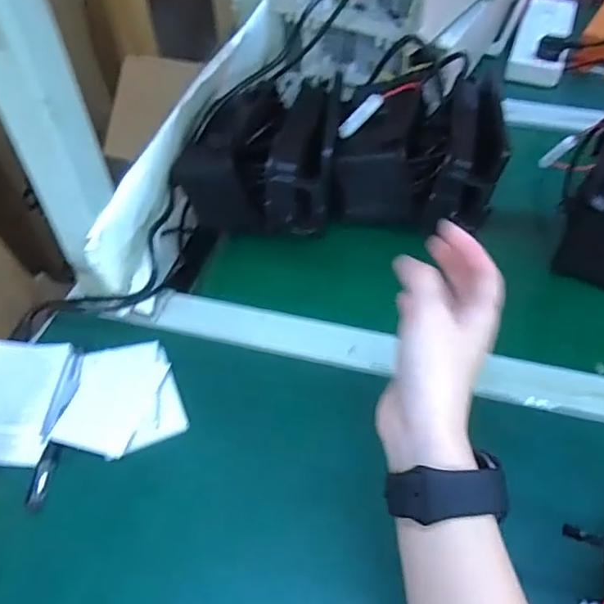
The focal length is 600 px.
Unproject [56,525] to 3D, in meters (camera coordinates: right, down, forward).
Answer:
(-0.183, 0.167, 0.456)

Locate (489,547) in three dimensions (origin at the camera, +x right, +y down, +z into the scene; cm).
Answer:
(9.5, 12.4, 29.9)

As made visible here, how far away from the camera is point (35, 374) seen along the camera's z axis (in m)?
0.522

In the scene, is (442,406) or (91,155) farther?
(91,155)

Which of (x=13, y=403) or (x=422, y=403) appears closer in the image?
(x=422, y=403)

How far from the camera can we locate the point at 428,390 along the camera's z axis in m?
0.313

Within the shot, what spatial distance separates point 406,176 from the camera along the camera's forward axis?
59.2 centimetres

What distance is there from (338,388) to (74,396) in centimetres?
22.3

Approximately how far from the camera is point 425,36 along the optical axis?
684 millimetres

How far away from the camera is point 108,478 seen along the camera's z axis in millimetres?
474

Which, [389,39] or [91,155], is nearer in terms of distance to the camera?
[91,155]

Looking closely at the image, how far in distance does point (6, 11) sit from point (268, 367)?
32.5cm

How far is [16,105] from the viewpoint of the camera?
422 millimetres

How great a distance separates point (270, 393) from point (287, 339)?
0.202 ft

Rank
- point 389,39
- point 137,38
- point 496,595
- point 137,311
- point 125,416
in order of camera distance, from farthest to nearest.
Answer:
point 137,38 > point 389,39 > point 137,311 > point 125,416 > point 496,595

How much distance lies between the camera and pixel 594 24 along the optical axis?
83.1 cm

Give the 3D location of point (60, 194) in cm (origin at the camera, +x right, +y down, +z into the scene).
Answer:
(-18.8, -8.4, 47.5)

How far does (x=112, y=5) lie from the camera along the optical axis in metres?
1.673

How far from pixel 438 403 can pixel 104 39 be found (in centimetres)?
173.1

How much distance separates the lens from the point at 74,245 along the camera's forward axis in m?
0.513

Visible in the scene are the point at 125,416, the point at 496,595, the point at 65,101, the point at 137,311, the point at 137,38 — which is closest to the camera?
the point at 496,595

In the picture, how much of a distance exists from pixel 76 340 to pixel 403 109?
0.412 meters

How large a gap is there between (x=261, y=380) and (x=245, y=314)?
0.261 feet
